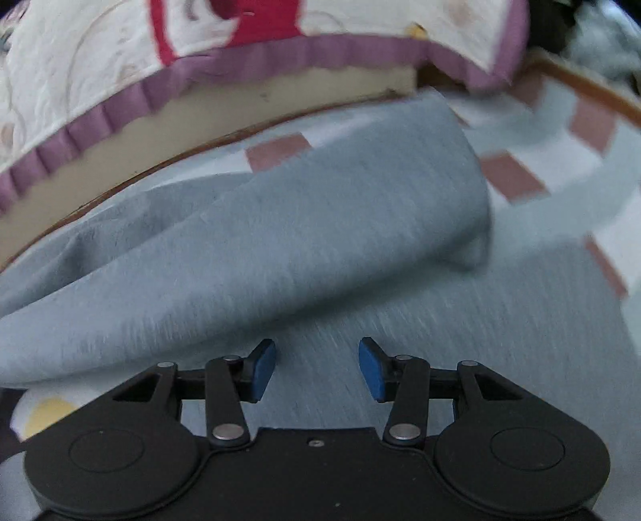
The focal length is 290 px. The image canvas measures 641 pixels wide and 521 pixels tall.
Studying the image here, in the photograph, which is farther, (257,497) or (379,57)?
(379,57)

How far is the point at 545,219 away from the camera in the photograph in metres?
0.200

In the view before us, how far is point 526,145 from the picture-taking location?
0.263m

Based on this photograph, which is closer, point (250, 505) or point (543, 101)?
point (250, 505)

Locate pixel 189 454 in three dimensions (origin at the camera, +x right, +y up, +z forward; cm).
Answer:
(-2.4, -3.3, 4.7)

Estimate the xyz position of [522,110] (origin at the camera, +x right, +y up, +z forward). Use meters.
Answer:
(0.291, 0.242, 0.302)

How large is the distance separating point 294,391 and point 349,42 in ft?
1.210

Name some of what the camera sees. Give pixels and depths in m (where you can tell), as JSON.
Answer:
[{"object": "garment", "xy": [321, 221]}, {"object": "pink-and-grey checked mat", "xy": [561, 168], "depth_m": 0.236}]

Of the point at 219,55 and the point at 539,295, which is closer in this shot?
the point at 539,295

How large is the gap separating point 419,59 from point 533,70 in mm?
180

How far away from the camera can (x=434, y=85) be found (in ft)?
1.183

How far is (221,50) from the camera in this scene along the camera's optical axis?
22.1cm

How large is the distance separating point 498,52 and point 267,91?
29.1 centimetres

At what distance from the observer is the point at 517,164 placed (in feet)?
0.805

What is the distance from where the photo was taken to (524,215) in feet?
0.675

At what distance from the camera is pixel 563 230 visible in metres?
0.191

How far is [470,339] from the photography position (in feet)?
0.511

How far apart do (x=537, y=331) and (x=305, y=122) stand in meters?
0.327
